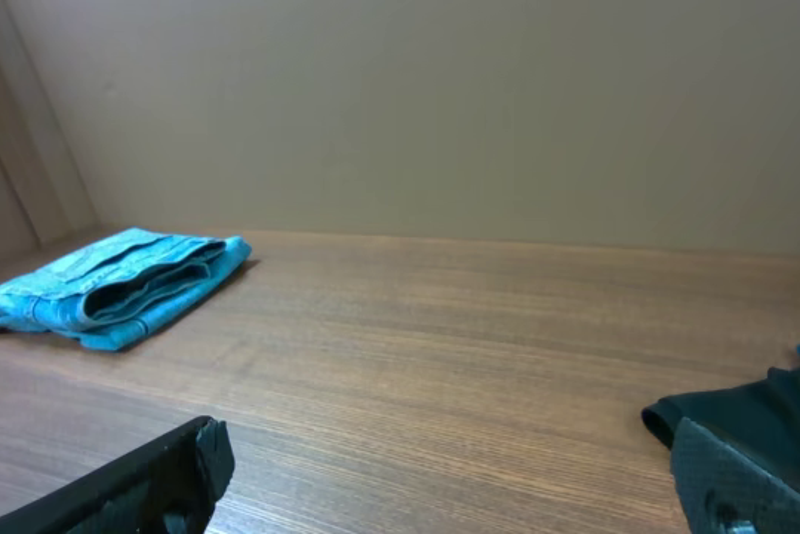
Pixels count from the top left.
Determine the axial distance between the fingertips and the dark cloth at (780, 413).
7.2 in.
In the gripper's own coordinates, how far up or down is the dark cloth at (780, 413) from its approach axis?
Down: 6.1 in.
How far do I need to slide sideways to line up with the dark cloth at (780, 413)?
Right: 8.8 in.
